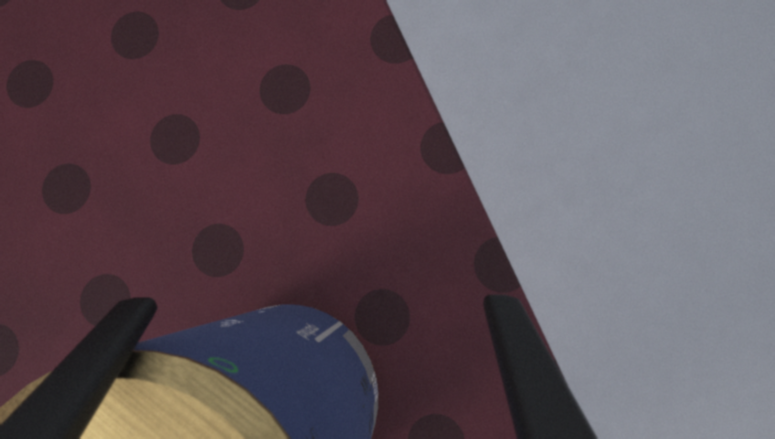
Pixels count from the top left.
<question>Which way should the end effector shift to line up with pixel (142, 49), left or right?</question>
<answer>I'm going with left.</answer>
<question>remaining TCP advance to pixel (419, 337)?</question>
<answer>Around 6.4 centimeters to go.</answer>
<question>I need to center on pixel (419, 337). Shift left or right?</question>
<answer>From what I can see, right.</answer>
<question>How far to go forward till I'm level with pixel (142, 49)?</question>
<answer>About 14.9 centimeters, forward only.</answer>
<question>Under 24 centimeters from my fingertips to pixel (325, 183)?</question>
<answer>Yes</answer>
